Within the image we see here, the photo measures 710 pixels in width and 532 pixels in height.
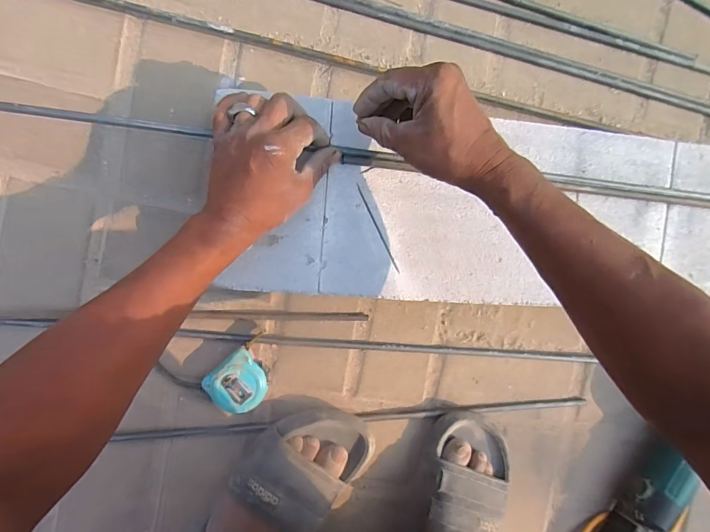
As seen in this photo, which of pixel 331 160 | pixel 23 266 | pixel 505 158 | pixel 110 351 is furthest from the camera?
pixel 23 266

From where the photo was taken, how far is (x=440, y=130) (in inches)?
11.25

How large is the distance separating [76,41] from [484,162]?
448 millimetres

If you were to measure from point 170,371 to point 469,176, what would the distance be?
0.39 metres

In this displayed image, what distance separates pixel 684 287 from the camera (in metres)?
0.25

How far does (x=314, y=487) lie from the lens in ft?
1.43

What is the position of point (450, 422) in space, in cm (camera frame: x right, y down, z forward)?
(12.0, 19.7, 48.8)

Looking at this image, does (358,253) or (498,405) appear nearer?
(358,253)

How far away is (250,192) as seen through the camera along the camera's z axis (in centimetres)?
32.5

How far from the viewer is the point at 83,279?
0.44 m

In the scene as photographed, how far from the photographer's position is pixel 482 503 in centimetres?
47.1

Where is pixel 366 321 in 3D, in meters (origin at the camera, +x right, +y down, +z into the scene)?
(0.014, 0.071, 0.496)

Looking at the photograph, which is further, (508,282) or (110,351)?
(508,282)

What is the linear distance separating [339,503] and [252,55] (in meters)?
0.56

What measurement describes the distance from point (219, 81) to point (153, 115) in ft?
0.27

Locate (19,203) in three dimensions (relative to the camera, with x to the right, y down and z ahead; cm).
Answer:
(-37.0, -6.9, 42.8)

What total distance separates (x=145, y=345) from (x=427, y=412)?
361mm

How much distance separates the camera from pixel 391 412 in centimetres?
50.7

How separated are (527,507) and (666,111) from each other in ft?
1.88

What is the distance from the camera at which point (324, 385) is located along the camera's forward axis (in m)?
0.49

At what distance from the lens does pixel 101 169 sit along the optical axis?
43.6 cm

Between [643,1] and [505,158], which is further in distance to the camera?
[643,1]

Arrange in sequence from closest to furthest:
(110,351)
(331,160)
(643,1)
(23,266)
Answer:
(110,351), (331,160), (23,266), (643,1)
